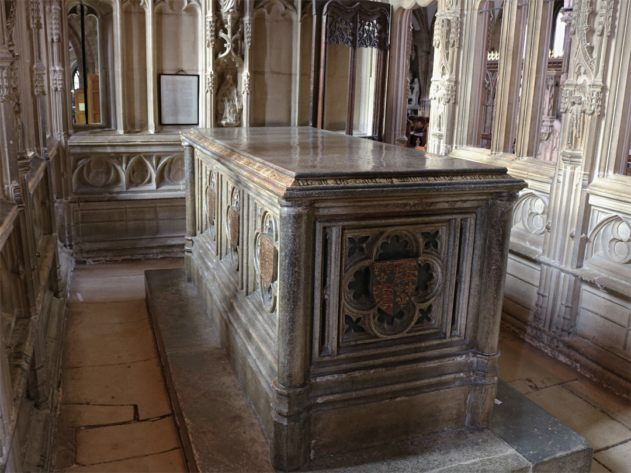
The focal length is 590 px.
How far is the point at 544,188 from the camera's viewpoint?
4527 millimetres

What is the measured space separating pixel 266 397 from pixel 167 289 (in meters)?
2.12

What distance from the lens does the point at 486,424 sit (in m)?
2.74

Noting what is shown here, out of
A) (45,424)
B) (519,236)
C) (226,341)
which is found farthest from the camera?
(519,236)

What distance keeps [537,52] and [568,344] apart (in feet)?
7.38

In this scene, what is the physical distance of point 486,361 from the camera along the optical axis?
267cm

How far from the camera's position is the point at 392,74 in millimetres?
6867

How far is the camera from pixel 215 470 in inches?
95.0

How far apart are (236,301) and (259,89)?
396 cm

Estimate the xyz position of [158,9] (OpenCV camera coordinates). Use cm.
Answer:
(-164, -238, 612)

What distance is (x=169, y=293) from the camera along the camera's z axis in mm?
4457

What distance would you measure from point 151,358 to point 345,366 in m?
1.95

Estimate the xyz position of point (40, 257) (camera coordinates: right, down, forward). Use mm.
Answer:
(-1843, 139, 3934)

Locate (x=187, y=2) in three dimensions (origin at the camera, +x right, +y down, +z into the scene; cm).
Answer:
(-134, -246, 615)

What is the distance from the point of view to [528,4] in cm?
484

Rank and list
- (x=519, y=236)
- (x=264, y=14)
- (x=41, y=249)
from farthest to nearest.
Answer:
(x=264, y=14)
(x=519, y=236)
(x=41, y=249)

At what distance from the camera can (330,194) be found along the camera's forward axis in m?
2.20

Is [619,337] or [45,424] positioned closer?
[45,424]

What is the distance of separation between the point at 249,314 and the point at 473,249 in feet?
3.87

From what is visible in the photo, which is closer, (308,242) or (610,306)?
(308,242)

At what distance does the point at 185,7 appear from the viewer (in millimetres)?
6176

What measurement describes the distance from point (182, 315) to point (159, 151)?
284 centimetres

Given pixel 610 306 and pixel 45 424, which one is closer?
pixel 45 424
